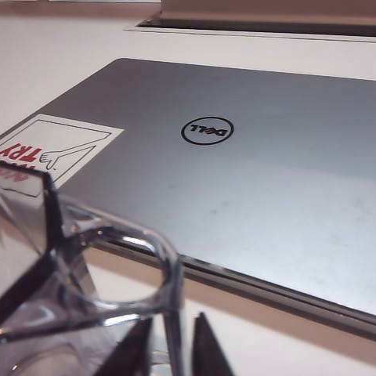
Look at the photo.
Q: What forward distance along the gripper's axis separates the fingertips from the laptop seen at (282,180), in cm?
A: 12.8cm
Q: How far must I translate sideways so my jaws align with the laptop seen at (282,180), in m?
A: right 0.052m
